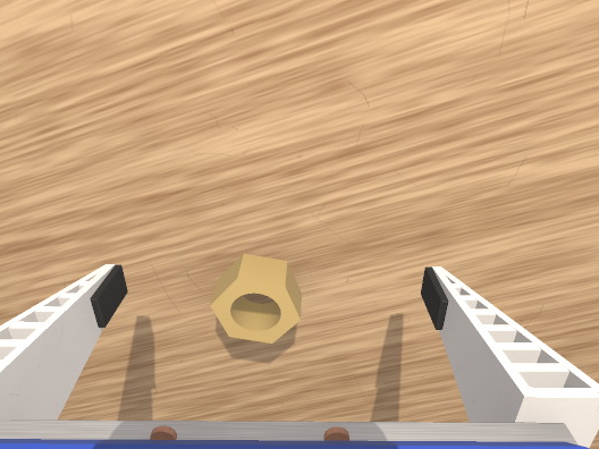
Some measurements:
The vector from pixel (90, 108) to the nut at (255, 314) has a length of 10.2 cm.
From where the picture was taken, the nut at (255, 314) is about 18.0 cm away.
In the depth comparison of pixel (45, 233) and pixel (90, 108), the closer one is pixel (90, 108).
When pixel (51, 231) and pixel (549, 51) are compared by distance to the camera, the closer is pixel (549, 51).
